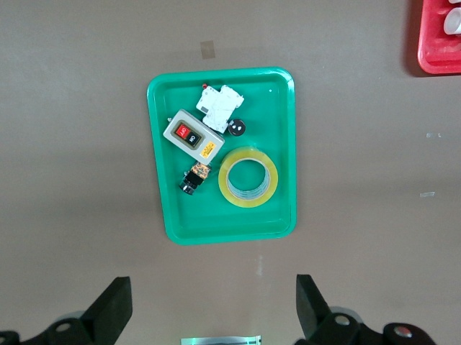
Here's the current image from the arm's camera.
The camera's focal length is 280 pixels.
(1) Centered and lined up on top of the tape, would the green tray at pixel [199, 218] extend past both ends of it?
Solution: yes
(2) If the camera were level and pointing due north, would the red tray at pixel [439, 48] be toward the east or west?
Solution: east
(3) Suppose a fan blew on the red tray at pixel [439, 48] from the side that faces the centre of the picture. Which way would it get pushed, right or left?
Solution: right
